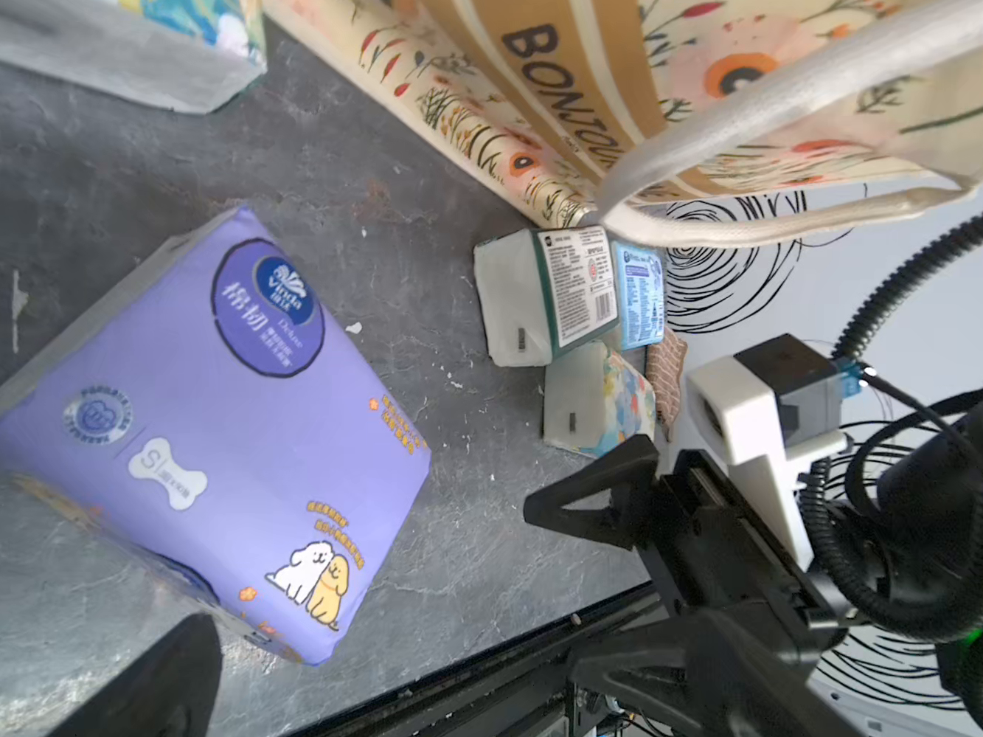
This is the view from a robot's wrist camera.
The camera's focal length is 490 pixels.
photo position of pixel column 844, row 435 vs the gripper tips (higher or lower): higher
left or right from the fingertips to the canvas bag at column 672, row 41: right
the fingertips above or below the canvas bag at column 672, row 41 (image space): below
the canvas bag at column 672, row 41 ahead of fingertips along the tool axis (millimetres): 176
